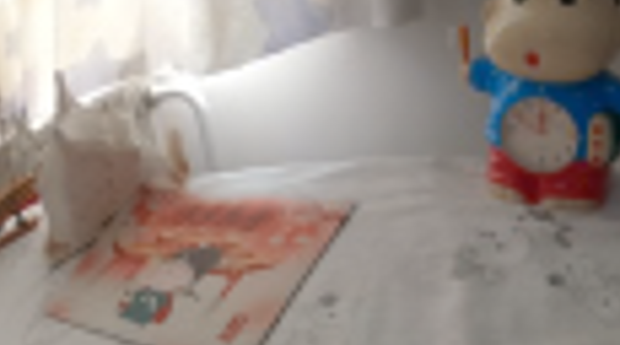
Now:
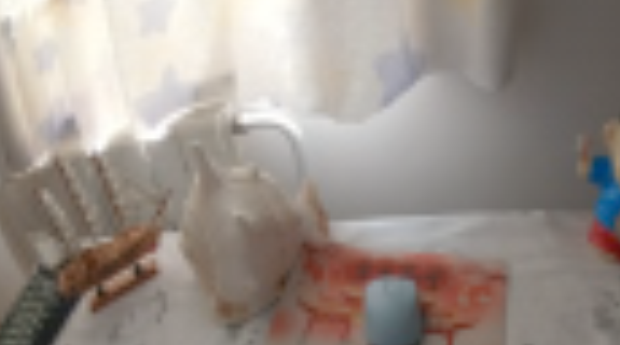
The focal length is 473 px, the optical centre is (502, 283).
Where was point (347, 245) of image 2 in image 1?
[191, 192]
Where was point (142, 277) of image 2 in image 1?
[25, 228]
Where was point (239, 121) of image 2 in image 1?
[151, 93]
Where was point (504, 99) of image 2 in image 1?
[424, 57]
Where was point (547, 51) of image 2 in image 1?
out of view
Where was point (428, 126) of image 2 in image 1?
[341, 95]
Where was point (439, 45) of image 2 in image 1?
out of view
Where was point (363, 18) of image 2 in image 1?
out of view
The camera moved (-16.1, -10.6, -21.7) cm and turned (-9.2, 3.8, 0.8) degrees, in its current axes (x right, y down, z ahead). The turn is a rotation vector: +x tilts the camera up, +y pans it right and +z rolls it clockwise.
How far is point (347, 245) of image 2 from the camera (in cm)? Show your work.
In image 1: (191, 192)
Lens distortion: too large to triangulate
Depth ≈ 59.1 cm
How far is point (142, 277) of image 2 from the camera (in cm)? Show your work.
In image 1: (25, 228)
Lens distortion: too large to triangulate
Depth ≈ 51.3 cm
